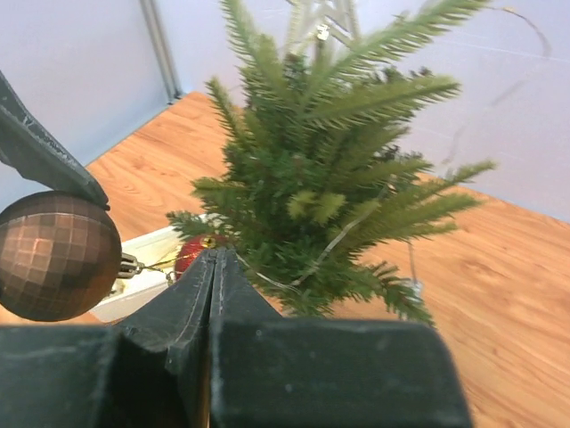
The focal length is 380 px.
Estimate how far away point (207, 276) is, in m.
0.110
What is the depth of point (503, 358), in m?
0.463
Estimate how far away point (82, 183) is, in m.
0.144
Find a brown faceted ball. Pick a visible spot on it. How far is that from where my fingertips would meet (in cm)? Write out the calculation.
Where the fingertips would meet: pixel (213, 258), depth ≈ 14.9 cm
Brown faceted ball: pixel (52, 247), depth ≈ 12.2 cm
Ahead = object depth - fingertip depth = 12.2 - 14.9 = -2.7 cm
Right of the fingertips ≈ -5.0 cm
Down from the fingertips ≈ -0.7 cm
Total distance = √(ahead² + right² + down²) = √((-2.7)² + (-5.0)² + (-0.7)²) = 5.7 cm
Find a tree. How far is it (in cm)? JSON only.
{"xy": [306, 198], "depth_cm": 22.3}
